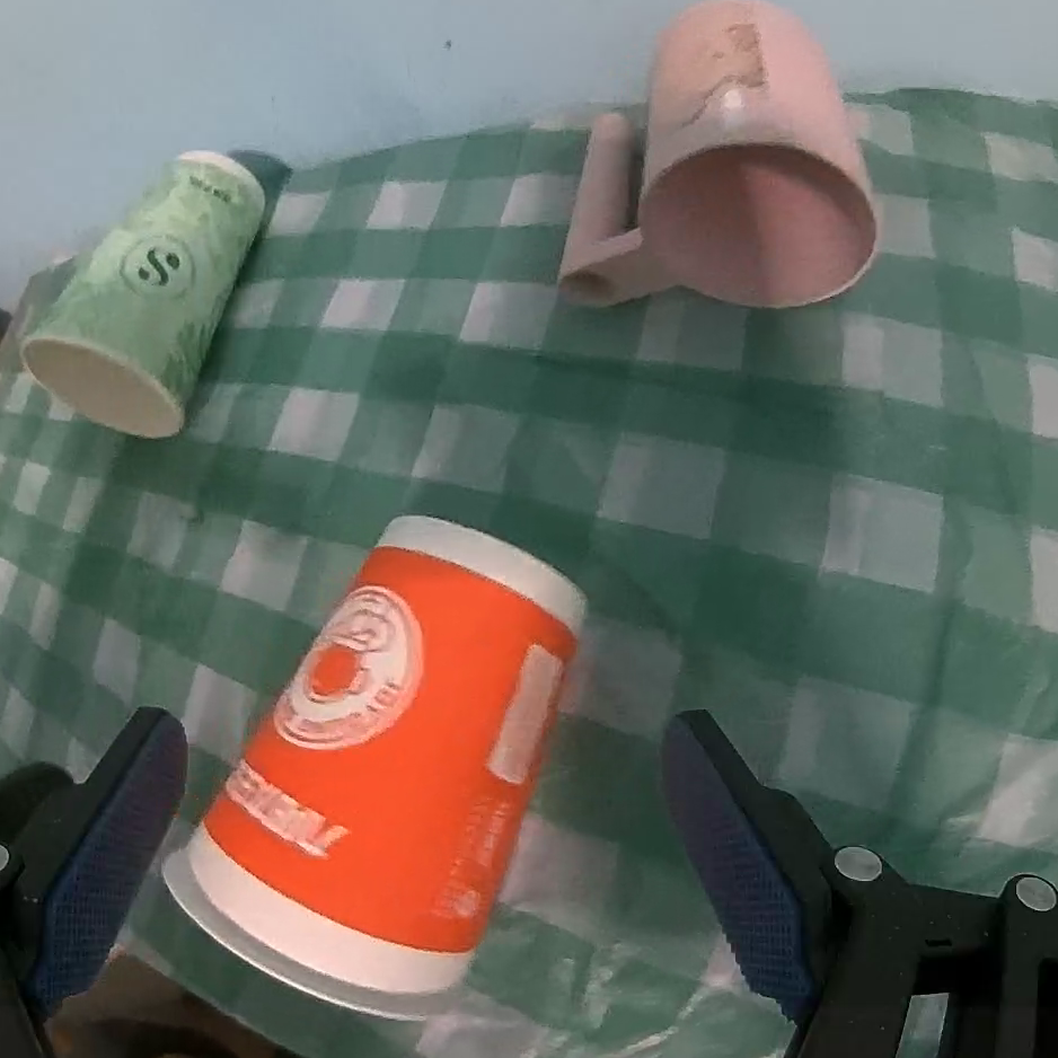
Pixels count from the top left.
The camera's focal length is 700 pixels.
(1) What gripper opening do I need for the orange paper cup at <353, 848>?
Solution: 6.4 cm.
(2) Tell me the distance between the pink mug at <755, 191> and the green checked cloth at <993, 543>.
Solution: 13.9 cm.
